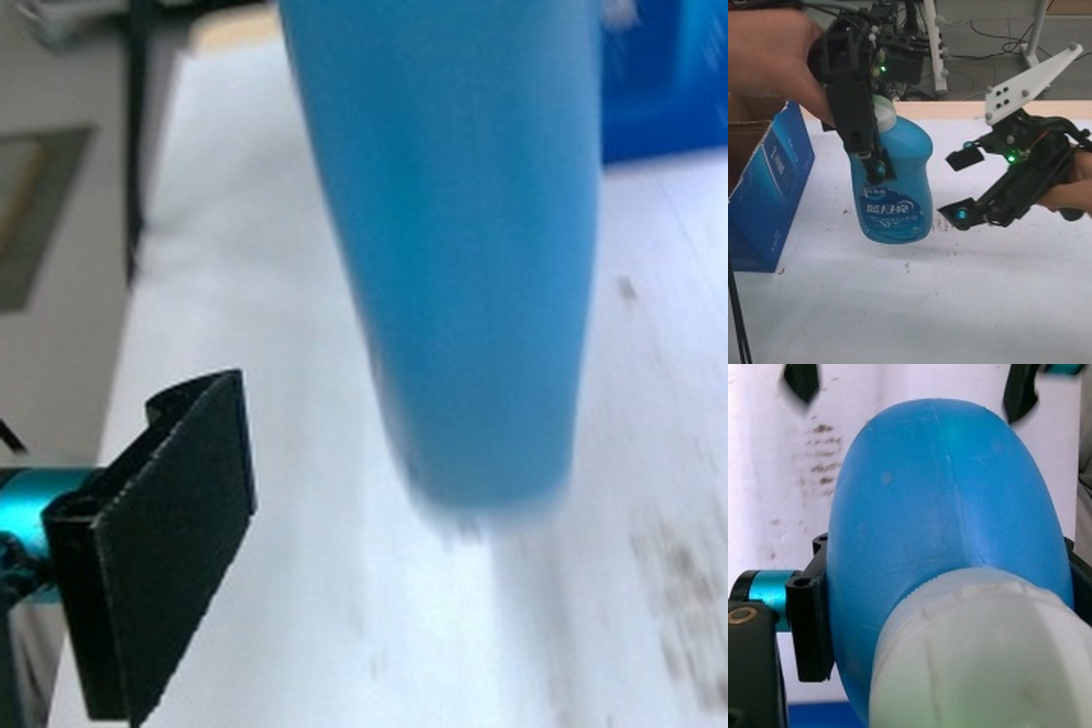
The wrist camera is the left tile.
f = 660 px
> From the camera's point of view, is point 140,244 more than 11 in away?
yes
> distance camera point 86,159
Roughly 1.790 m.
